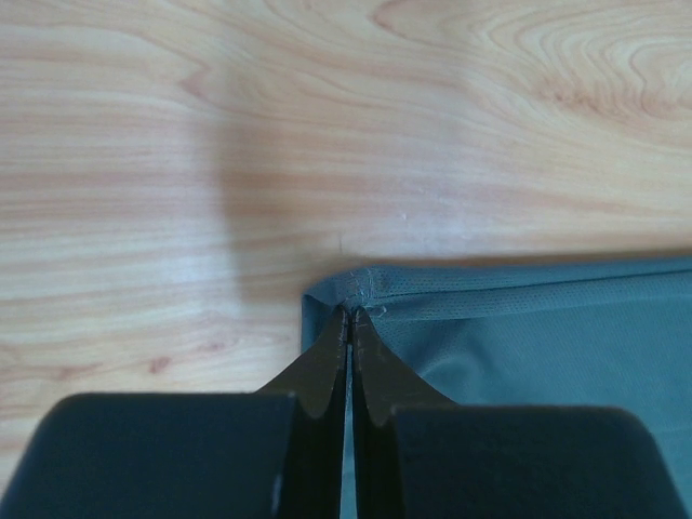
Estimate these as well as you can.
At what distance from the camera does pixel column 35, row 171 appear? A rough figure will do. 13 cm.
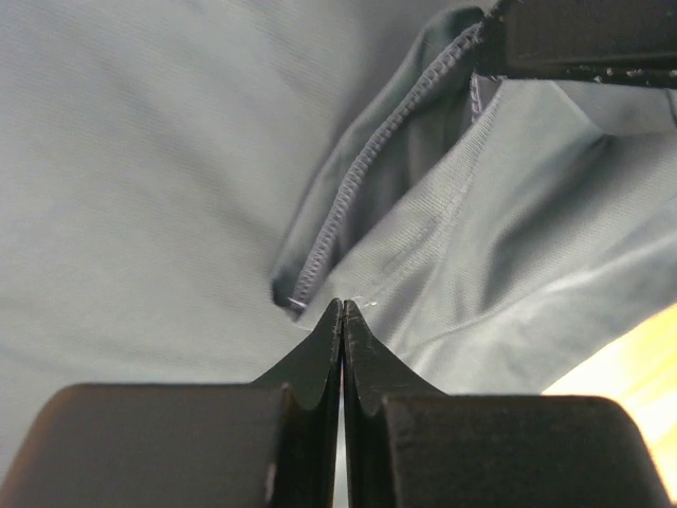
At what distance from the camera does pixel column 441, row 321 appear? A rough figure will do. 20 cm.
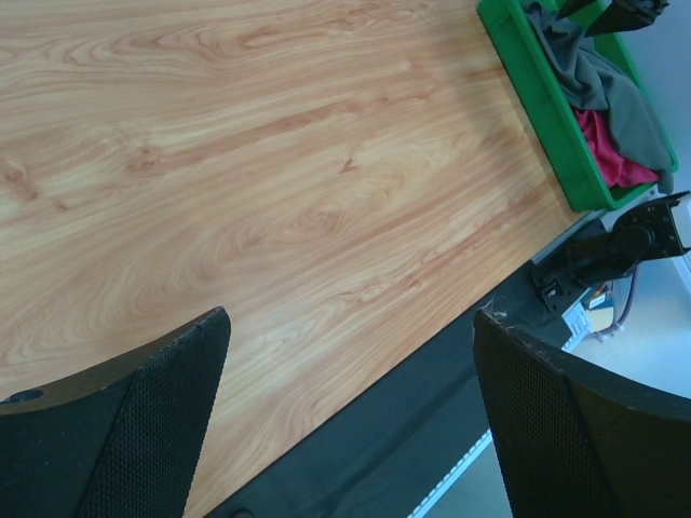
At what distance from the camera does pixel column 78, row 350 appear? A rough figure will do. 30 cm.
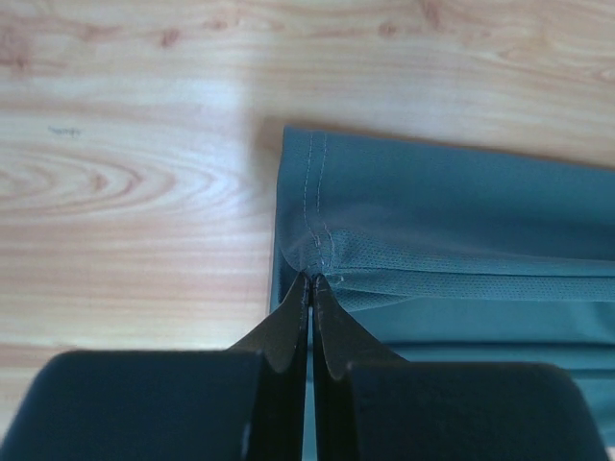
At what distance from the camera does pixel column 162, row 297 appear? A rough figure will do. 22 cm.
